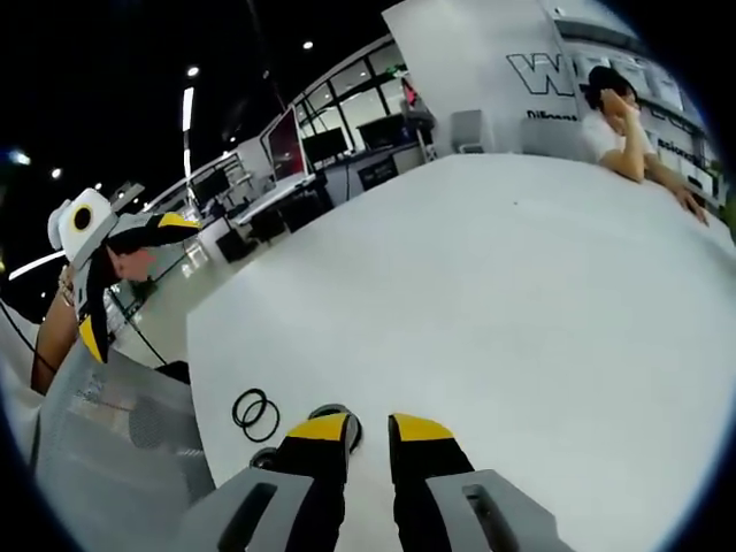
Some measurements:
Is the spot at pixel 173,258 in excess of 7.6 m from the lens? Reply YES or NO. NO.
Tell me how far into the scene the spot at pixel 572,243 sits, measured from the camera. The image puts the spot at pixel 572,243 at a depth of 0.24 m.
Quick one: depth of the spot at pixel 495,133? Seen from the camera, the spot at pixel 495,133 lies at a depth of 1.56 m.
Work out how far the spot at pixel 497,334 is from the camera's viewpoint. Seen from the camera, the spot at pixel 497,334 lies at a depth of 0.19 m.
